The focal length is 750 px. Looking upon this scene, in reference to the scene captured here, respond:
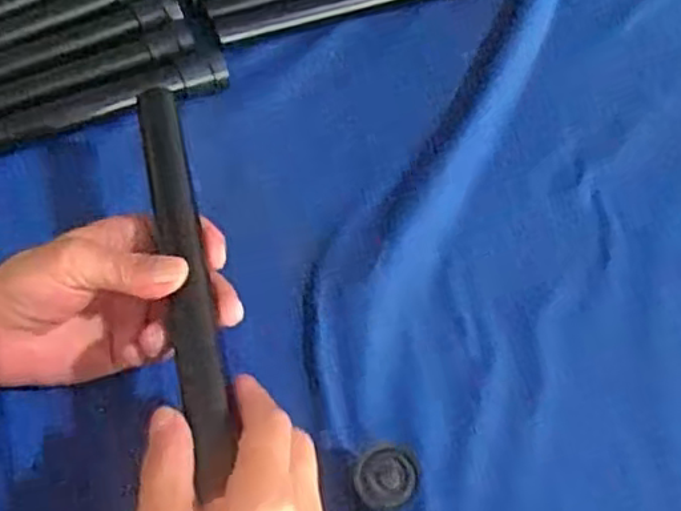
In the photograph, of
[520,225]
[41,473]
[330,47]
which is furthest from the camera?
[330,47]

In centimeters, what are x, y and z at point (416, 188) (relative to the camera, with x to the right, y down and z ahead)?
(5.4, -4.8, 52.3)

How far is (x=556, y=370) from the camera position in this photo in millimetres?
462

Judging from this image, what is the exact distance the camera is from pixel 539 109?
571mm

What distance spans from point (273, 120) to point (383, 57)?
113mm

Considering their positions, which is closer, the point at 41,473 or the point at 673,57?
the point at 41,473

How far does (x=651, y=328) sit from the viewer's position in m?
0.47

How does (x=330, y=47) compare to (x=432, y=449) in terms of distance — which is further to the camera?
(x=330, y=47)

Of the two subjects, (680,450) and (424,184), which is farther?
(424,184)

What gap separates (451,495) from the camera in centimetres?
42.4

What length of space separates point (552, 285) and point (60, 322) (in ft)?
0.97

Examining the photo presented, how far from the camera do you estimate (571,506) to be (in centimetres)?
42.4

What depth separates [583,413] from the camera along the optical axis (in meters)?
0.45

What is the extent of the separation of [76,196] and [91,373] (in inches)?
6.91

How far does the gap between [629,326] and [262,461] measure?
0.27m

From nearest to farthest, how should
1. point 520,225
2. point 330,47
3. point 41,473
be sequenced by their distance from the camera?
point 41,473 < point 520,225 < point 330,47

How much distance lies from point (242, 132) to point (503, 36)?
241mm

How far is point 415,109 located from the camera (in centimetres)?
56.8

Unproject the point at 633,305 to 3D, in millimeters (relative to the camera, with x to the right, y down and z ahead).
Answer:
(190, 31, 484)

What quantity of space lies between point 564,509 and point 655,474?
0.187 feet

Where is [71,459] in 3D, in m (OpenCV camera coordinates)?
(-0.145, 0.108, 0.427)

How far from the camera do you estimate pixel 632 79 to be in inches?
23.87

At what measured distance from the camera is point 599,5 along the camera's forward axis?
0.65 m
